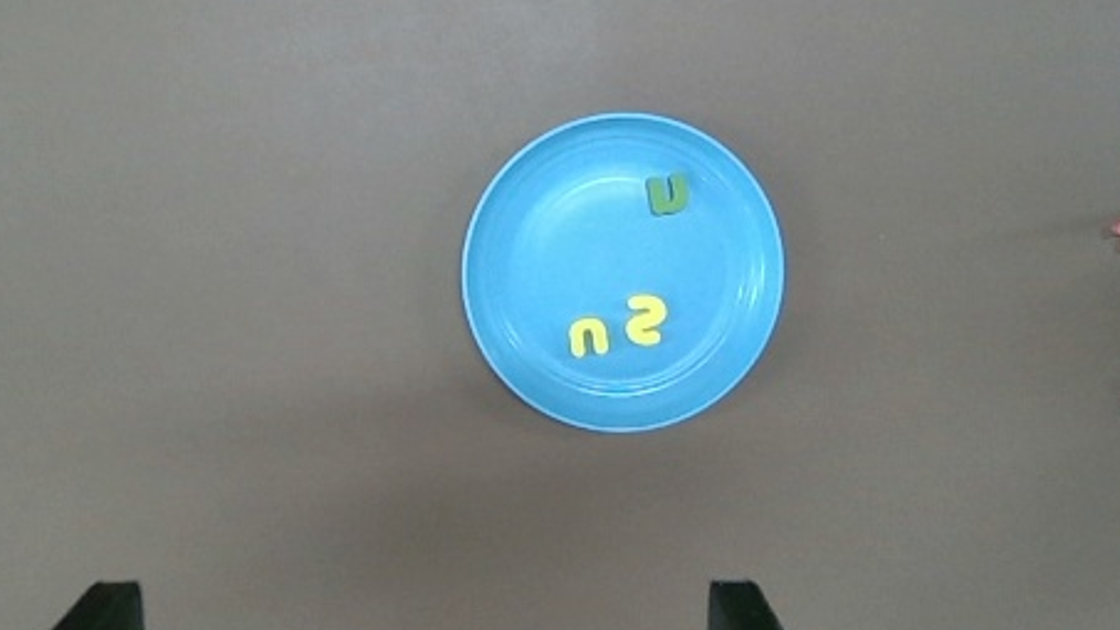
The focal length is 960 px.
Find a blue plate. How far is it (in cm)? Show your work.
Position in the image: (621, 265)
Endpoints: (463, 273), (782, 273)
Apparent size = 782 - 463 = 319 px
True size ≈ 19.6 cm
Distance = focal length × true size / apparent size = 960 × 19.6 / 319 = 59.0 cm
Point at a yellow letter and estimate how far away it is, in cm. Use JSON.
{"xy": [649, 310], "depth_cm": 60.5}
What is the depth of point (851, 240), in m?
0.612
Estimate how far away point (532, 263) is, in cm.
60.4
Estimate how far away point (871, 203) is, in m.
0.610
